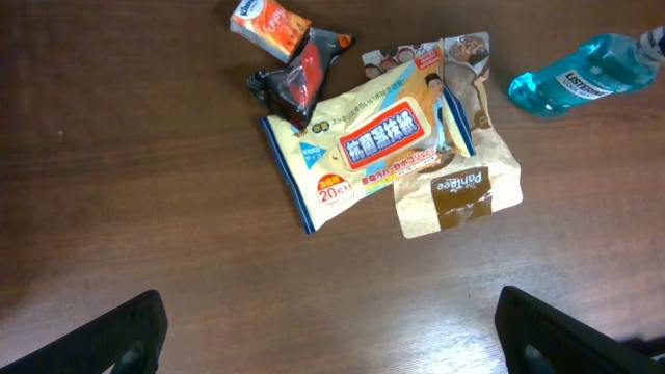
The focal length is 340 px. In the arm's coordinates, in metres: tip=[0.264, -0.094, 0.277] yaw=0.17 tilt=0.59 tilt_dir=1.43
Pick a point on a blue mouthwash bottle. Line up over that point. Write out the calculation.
Blue mouthwash bottle: at (613, 65)
Where the gripper would land: (279, 242)
Offset right in the picture ≈ 0.317 m
Offset up in the picture ≈ 0.180 m
Picture right, in the arm's axes = (cos(yaw), sin(yaw)) = (cos(0.17), sin(0.17)) = (0.986, 0.169)
Picture up, in the arm's axes = (-sin(yaw), cos(yaw)) = (-0.169, 0.986)
Move = offset right × picture right + offset up × picture up = 0.317 × (0.986, 0.169) + 0.180 × (-0.169, 0.986) = (0.282, 0.231) m
Goal = tip + move = (0.264, -0.094) + (0.282, 0.231) = (0.546, 0.137) m
Distance to move = √(0.282² + 0.231²) = 0.365 m
Already lined up (within 0.02 m)? 0.365 ≥ 0.02, so no
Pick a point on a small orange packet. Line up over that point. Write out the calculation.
Small orange packet: at (273, 27)
Where the gripper would land: (279, 242)
Offset right in the picture ≈ -0.014 m
Offset up in the picture ≈ 0.229 m
Picture right, in the arm's axes = (cos(yaw), sin(yaw)) = (cos(0.17), sin(0.17)) = (0.986, 0.169)
Picture up, in the arm's axes = (-sin(yaw), cos(yaw)) = (-0.169, 0.986)
Move = offset right × picture right + offset up × picture up = -0.014 × (0.986, 0.169) + 0.229 × (-0.169, 0.986) = (-0.053, 0.223) m
Goal = tip + move = (0.264, -0.094) + (-0.053, 0.223) = (0.211, 0.129) m
Distance to move = √((-0.053)² + 0.223²) = 0.229 m
Already lined up (within 0.02 m)? 0.229 ≥ 0.02, so no
